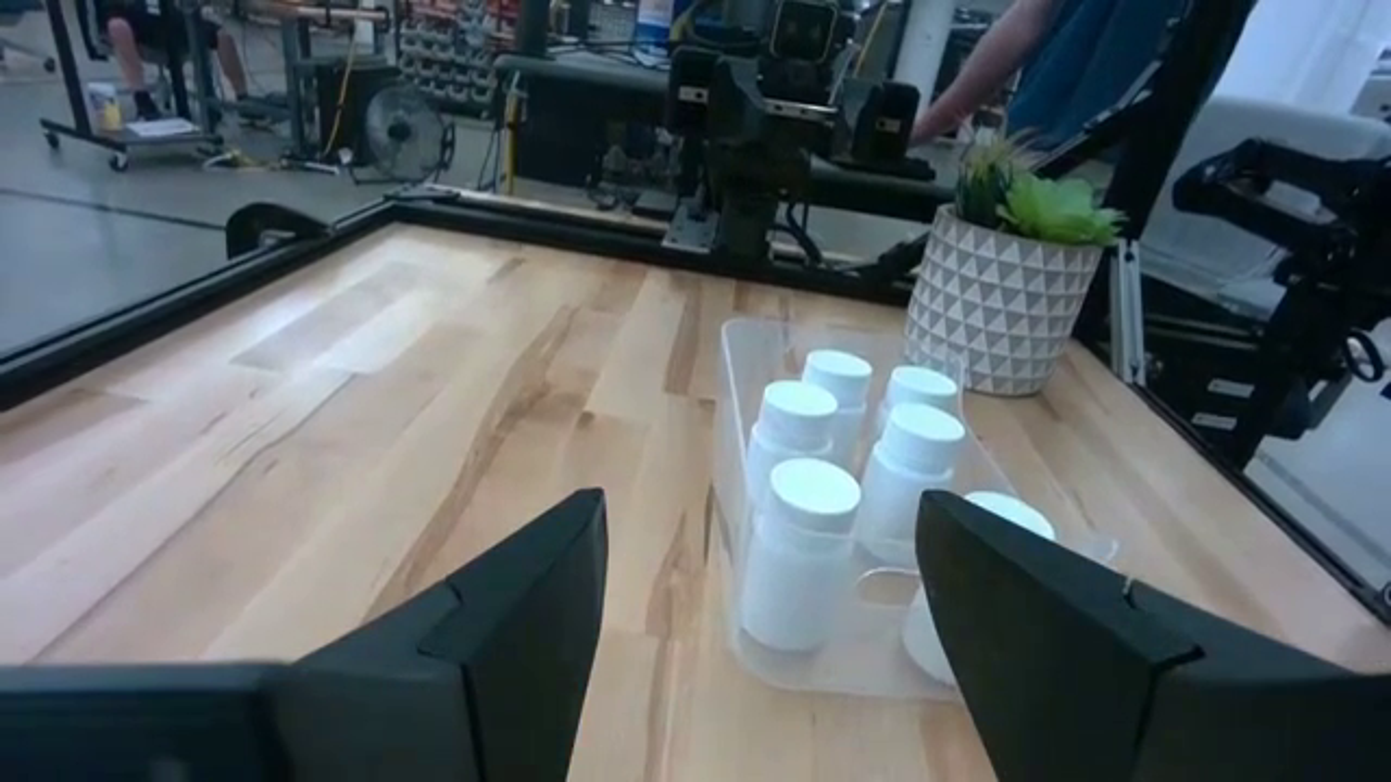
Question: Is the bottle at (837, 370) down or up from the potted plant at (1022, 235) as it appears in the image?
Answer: Down.

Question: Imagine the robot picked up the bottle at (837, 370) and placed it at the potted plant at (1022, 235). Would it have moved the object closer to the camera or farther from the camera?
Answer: Farther.

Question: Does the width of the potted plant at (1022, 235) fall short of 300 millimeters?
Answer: Yes.

